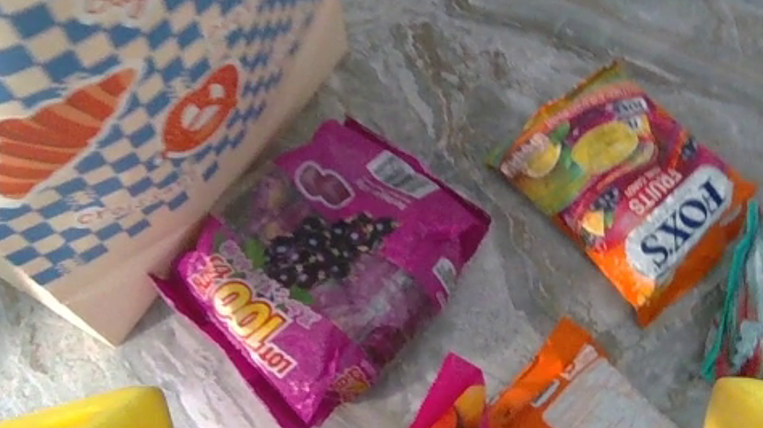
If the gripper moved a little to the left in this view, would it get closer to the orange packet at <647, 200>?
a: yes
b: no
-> b: no
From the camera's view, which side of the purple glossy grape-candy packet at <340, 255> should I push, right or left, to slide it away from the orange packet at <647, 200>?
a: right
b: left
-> a: right
